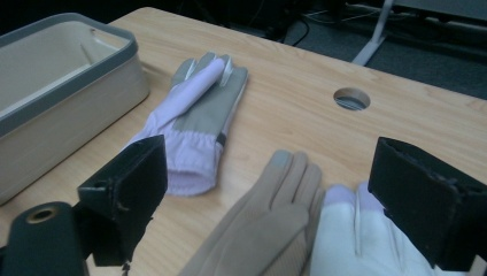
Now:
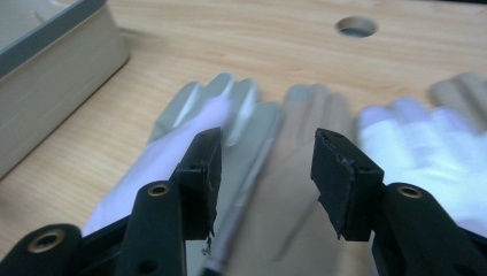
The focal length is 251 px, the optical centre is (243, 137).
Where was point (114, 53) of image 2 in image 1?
[135, 92]
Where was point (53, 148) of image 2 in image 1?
[69, 169]
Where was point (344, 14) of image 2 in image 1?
[343, 84]
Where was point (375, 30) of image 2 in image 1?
[368, 104]
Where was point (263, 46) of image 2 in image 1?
[264, 104]
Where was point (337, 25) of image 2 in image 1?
[334, 94]
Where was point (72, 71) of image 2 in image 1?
[98, 107]
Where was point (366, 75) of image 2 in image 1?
[348, 149]
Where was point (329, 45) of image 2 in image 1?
[322, 113]
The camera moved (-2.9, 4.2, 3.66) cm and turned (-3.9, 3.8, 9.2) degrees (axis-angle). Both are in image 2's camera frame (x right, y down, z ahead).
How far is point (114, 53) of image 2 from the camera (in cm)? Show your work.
Match in image 1: (135, 92)
Lens distortion: small
Corrected for the turn = (135, 92) rotated by (3.9, -3.8, -9.2) degrees = (106, 93)
Parallax in y = 93 - 53 = 40 px
Pixels from centre = 93 - 137 = -44 px
Depth = (focal length × move down - pixels from centre × move ahead) / parallax = (251 × 4.2 - (-44) × 3.66) / 40 = (1054.2 - (-161.04)) / 40 = 1215.24 / 40 = 30.4 cm
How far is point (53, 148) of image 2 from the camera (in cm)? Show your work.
Match in image 1: (69, 169)
Lens distortion: small
Corrected for the turn = (69, 169) rotated by (3.9, -3.8, -9.2) degrees = (52, 183)
Parallax in y = 183 - 148 = 35 px
Pixels from centre = 183 - 137 = 46 px
Depth = (focal length × move down - pixels from centre × move ahead) / parallax = (251 × 4.2 - 46 × 3.66) / 35 = (1054.2 - 168.36) / 35 = 885.84 / 35 = 25.3 cm
